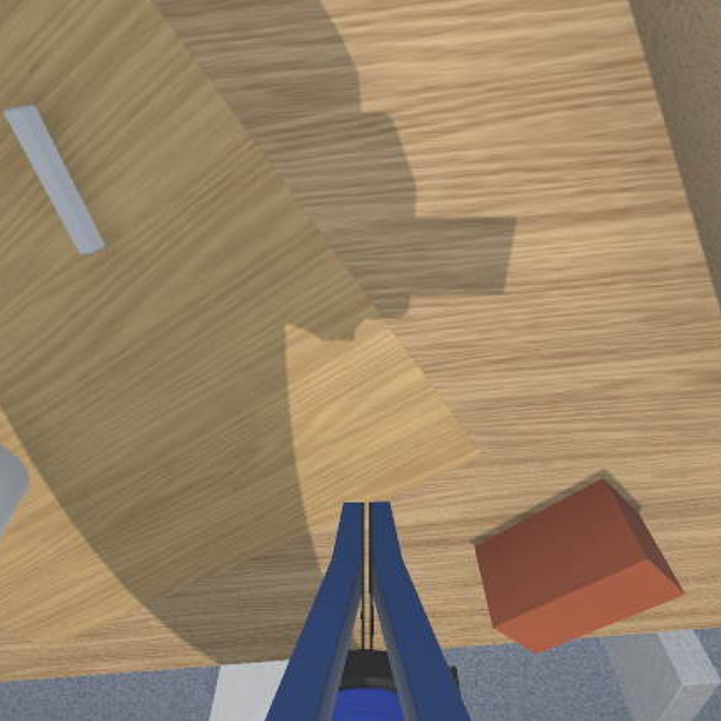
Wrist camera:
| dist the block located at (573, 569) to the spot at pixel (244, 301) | 18.0 cm |
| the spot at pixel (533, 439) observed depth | 21.2 cm |
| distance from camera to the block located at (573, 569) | 20.9 cm |
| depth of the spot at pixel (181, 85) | 13.6 cm |
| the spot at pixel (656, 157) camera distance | 14.7 cm |
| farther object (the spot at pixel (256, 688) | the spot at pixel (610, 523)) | The spot at pixel (256, 688) |
